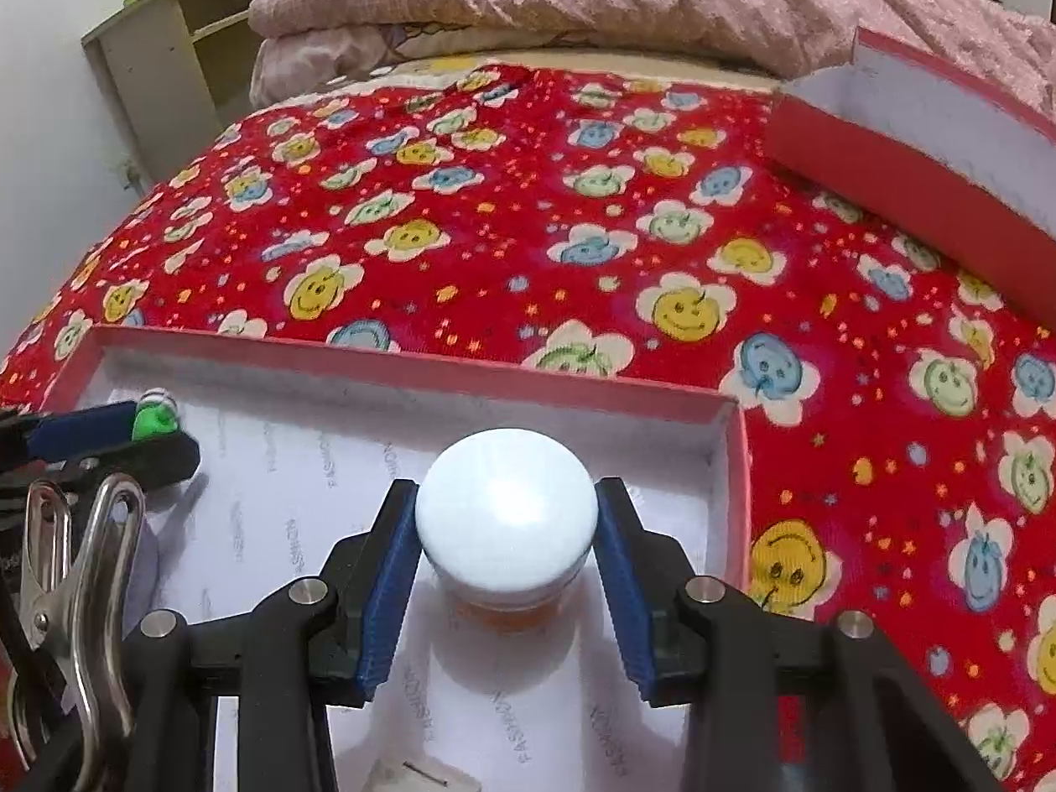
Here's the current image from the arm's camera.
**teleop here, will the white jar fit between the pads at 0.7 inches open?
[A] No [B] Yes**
[A] No

